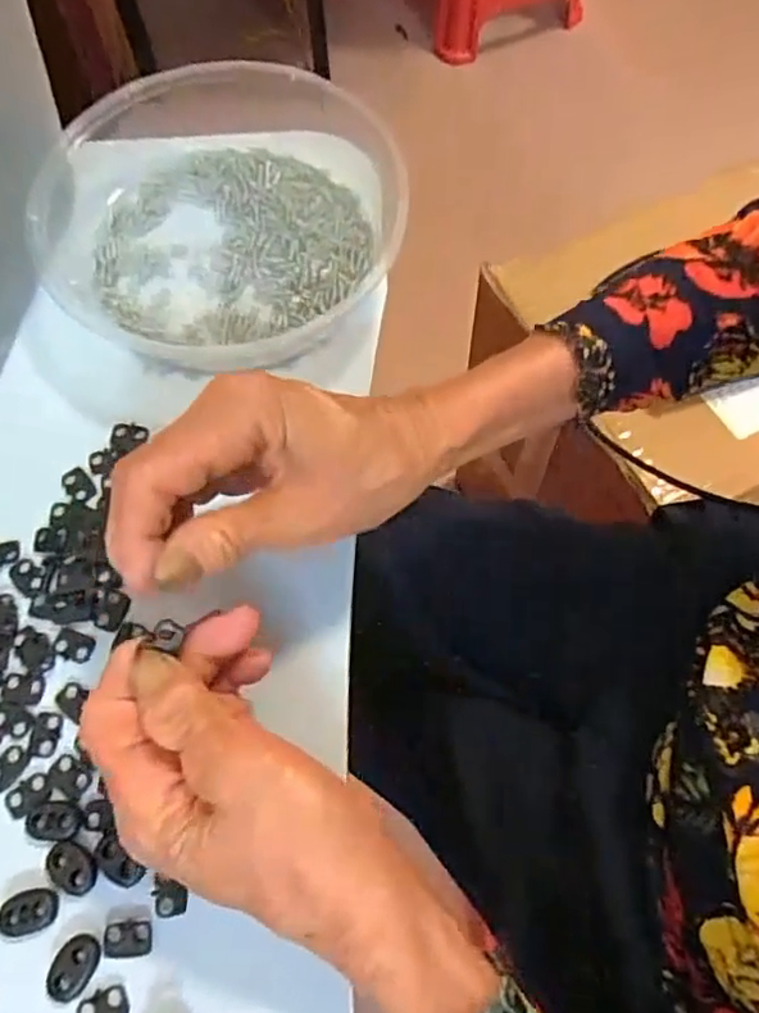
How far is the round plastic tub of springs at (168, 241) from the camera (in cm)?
38.5
